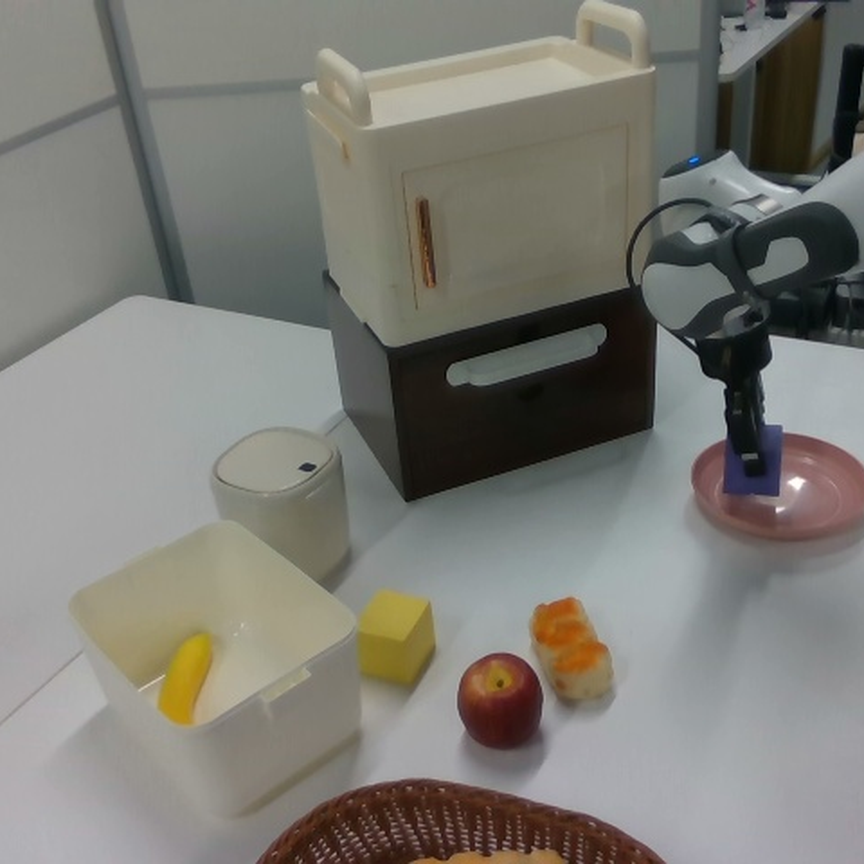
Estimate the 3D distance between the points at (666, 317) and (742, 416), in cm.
19.1
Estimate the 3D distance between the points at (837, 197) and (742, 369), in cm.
34.4
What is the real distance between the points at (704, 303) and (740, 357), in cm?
19.5
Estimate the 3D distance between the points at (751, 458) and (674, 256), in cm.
31.2
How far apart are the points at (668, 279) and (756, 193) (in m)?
0.130
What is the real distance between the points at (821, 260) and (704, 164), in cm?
25.0
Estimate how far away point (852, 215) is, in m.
0.819
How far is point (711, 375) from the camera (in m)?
1.172
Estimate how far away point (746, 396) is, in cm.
116.0
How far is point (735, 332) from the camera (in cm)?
112.4
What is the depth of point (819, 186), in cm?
84.6
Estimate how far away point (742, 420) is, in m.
1.146
